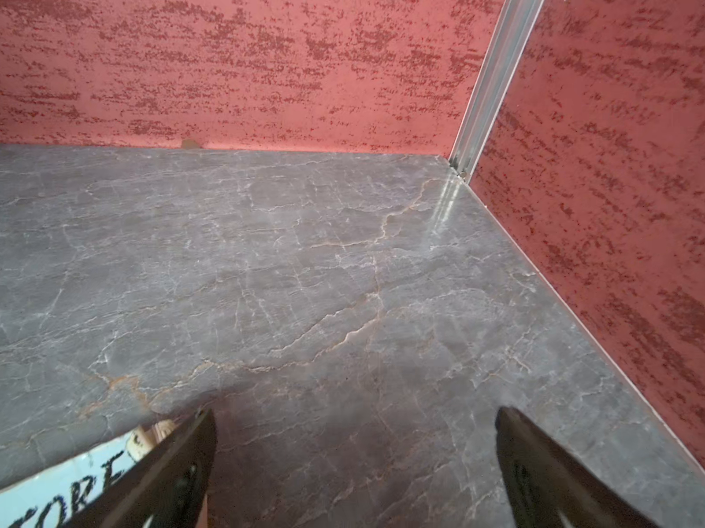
Determine whether pixel [194, 180] is positioned farther from the camera than pixel [90, 227].
Yes.

Distance of pixel [176, 206] from camera < 0.22 m?
No.

From where this photo was taken, how far away is pixel [520, 178] (m)? Number only.
0.406

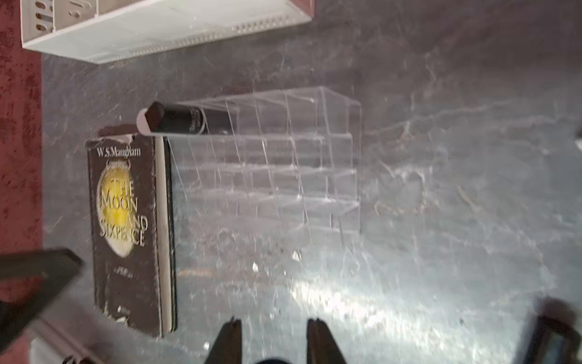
Determine whether pixel [15, 126] is positioned farther from the camera than pixel [344, 34].
Yes.

Distance of pixel [79, 206] from camera < 0.19 m?
No.

From where this photo was taken, how far away is pixel [474, 229] (m)? Number only.
0.212

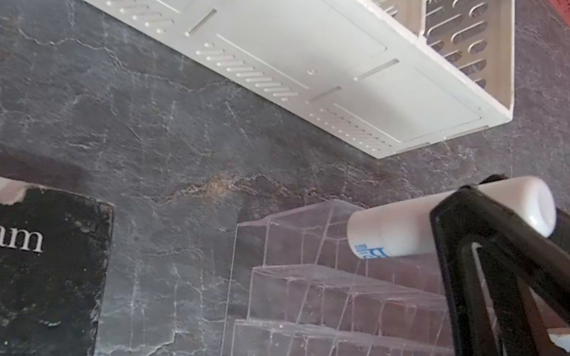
Determine whether pixel [297, 130] is positioned farther from the camera than pixel [526, 188].
Yes.

Distance of pixel [101, 197] from camera < 0.1 m?
No.

From where this photo was taken, how far away is pixel [144, 68] (m)? Number only.
0.222

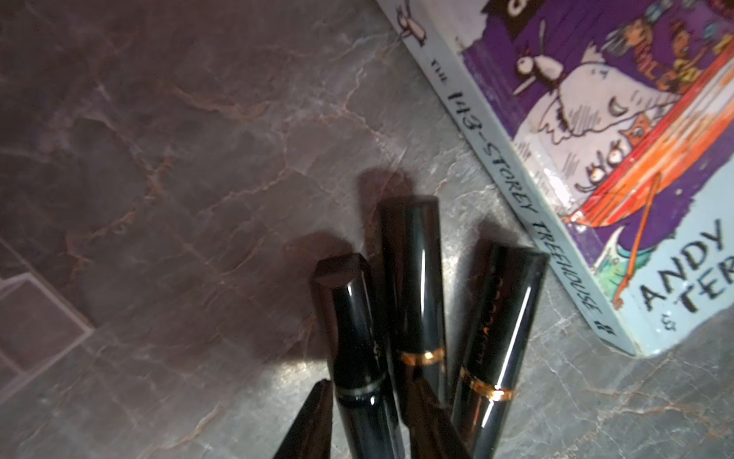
Distance of pixel [292, 166] from camera < 0.07 m?
No.

From where this photo was taken, how far away is pixel [109, 266] (m)? Number only.
0.090

